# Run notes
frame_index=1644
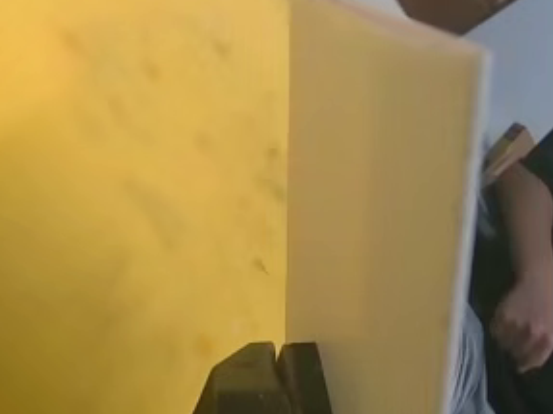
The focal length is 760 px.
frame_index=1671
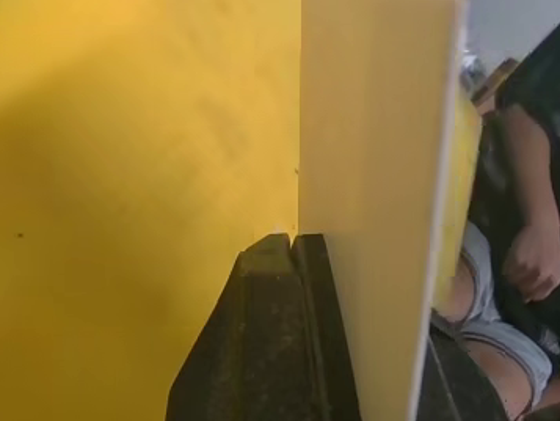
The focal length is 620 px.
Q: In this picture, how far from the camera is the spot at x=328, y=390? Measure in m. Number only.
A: 0.060
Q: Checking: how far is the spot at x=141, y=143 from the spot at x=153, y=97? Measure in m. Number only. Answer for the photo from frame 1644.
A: 0.020
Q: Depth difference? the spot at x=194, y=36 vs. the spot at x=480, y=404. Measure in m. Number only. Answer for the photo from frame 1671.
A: 0.109
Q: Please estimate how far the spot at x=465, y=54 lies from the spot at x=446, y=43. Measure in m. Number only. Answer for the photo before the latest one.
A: 0.004
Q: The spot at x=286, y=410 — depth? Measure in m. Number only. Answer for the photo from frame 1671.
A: 0.058
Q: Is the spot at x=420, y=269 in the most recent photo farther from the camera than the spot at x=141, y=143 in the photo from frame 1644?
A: No.
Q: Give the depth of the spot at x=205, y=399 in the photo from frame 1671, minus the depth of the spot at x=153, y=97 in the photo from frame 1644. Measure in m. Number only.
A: -0.139
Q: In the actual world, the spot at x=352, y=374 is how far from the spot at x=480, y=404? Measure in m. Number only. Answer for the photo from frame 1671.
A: 0.014
